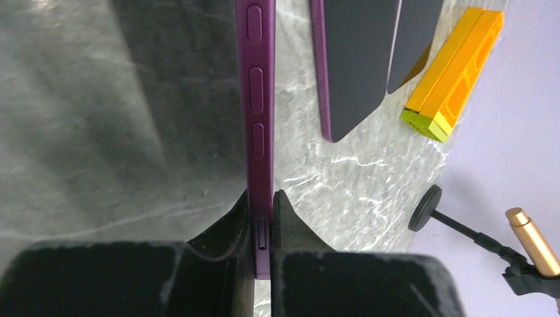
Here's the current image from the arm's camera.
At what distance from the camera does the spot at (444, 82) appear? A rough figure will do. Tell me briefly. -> From the lens, the spot at (444, 82) is about 0.28 m away.
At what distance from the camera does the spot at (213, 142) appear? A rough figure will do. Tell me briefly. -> From the lens, the spot at (213, 142) is about 0.14 m away.
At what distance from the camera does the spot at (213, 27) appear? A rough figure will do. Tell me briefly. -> From the lens, the spot at (213, 27) is about 0.11 m away.
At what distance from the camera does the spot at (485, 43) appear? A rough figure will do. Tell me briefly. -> From the lens, the spot at (485, 43) is about 0.29 m away.
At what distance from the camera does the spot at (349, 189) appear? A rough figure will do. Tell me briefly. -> From the lens, the spot at (349, 189) is about 0.29 m away.
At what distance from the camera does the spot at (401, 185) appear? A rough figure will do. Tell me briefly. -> From the lens, the spot at (401, 185) is about 0.42 m away.
